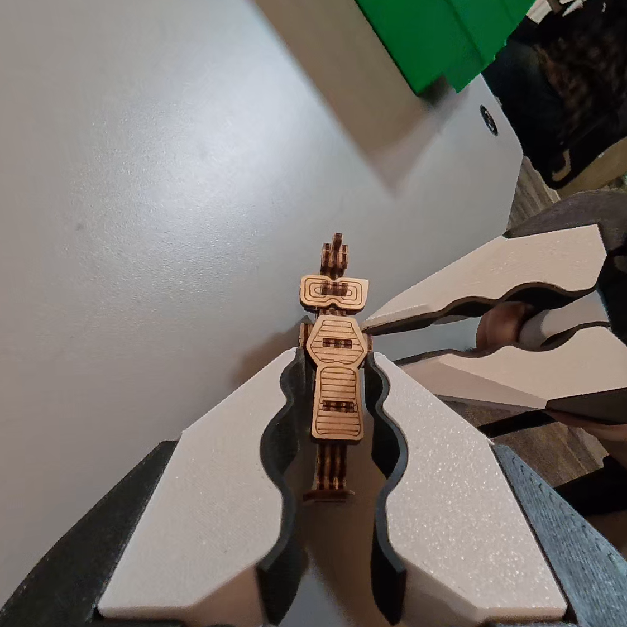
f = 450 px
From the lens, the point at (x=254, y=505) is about 0.075 m away.
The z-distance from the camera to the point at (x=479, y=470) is 0.081 m.
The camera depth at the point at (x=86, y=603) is 0.060 m.
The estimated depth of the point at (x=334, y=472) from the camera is 0.128 m.
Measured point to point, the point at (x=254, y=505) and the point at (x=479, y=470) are 0.044 m apart.
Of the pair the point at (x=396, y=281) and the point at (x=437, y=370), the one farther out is the point at (x=396, y=281).
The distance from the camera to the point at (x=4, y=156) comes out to 0.139 m.
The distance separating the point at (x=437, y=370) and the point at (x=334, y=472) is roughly 0.052 m.
